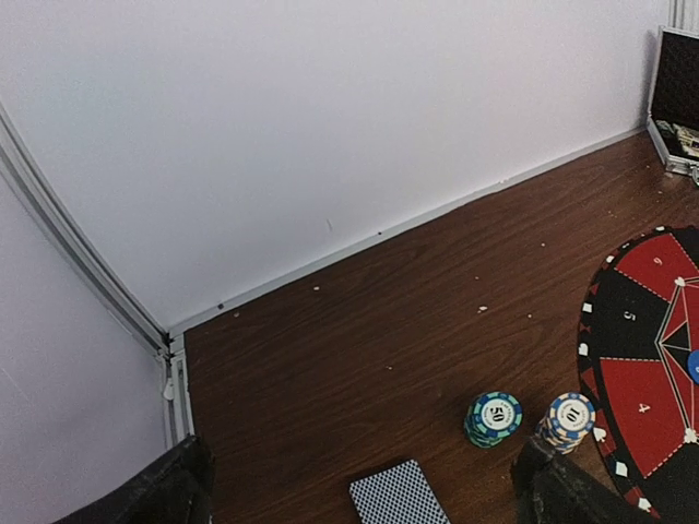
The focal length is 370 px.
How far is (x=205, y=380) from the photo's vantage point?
412 mm

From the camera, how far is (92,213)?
1.200 feet

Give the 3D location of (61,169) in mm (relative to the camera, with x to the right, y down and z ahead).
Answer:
(-344, -119, 318)

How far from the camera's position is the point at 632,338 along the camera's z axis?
0.32 metres

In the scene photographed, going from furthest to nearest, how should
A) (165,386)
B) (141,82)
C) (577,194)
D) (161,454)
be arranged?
(577,194)
(165,386)
(161,454)
(141,82)

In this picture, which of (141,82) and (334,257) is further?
(334,257)

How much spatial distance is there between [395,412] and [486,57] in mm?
466

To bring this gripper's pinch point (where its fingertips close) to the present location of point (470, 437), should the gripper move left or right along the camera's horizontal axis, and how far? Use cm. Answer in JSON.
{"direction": "right", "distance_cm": 9.8}

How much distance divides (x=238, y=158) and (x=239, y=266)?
16.0cm

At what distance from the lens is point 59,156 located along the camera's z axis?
1.010 feet

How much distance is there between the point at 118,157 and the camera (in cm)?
34.3

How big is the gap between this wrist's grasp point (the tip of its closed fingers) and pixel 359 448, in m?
0.26

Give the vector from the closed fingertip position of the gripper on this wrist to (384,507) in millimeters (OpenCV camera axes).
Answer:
(20, 142, 171)

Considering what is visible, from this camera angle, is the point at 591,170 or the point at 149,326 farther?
the point at 591,170

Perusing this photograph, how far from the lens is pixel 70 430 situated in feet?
0.79

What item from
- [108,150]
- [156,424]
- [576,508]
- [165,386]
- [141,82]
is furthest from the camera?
[165,386]

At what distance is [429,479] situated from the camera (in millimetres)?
287

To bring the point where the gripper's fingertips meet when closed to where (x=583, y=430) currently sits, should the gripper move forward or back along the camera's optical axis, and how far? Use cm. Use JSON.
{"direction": "forward", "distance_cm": 14.2}

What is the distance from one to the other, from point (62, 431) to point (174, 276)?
0.894 ft

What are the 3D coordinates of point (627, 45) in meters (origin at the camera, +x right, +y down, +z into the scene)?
(0.517, -0.440, 0.487)

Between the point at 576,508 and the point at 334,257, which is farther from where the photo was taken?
the point at 334,257

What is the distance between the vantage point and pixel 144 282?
0.45m

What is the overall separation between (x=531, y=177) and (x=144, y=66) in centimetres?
58.0

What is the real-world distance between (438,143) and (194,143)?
0.33 meters

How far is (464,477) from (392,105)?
42.4 centimetres

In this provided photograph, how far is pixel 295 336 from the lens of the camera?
1.423ft

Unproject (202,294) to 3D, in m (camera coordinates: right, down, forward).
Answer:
(-0.229, 0.031, 0.503)
